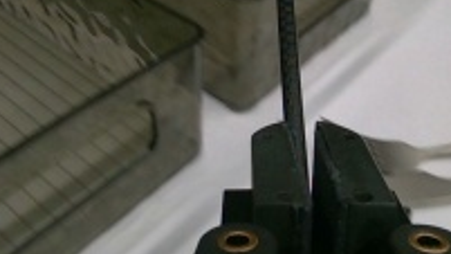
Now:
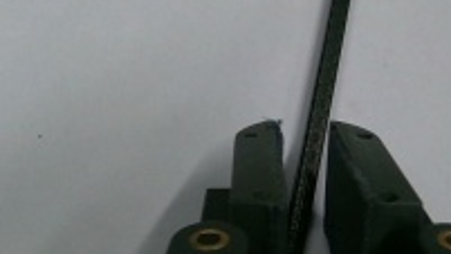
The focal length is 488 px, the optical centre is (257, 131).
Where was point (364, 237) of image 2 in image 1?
on the gripper
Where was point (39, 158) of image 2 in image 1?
out of view
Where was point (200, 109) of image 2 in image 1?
out of view
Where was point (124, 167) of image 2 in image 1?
out of view
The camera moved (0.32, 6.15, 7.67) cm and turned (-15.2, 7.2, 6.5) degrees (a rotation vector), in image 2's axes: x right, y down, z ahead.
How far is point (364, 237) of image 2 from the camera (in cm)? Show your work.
In image 1: it moves with the camera, so can't triangulate
Depth by eye ≈ 7.4 cm
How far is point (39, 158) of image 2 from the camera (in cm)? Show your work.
In image 1: out of view, so can't triangulate
Depth by eye ≈ 11.4 cm
